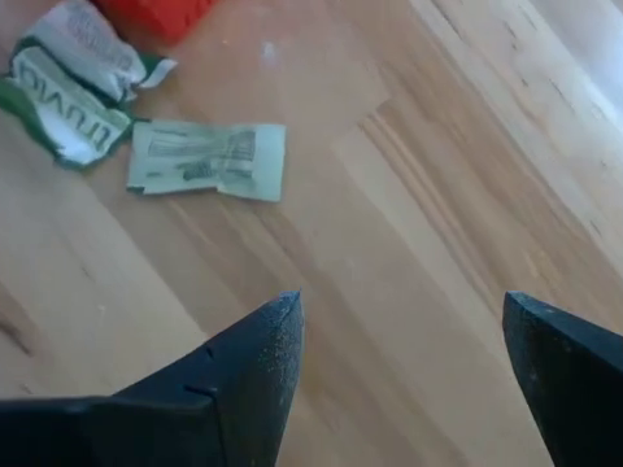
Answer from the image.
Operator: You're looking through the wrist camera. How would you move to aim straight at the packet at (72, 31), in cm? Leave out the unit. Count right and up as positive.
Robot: (-13.3, 7.4)
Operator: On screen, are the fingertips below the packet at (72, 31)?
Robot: yes
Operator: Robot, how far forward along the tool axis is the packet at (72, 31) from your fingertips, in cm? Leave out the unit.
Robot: 9.3
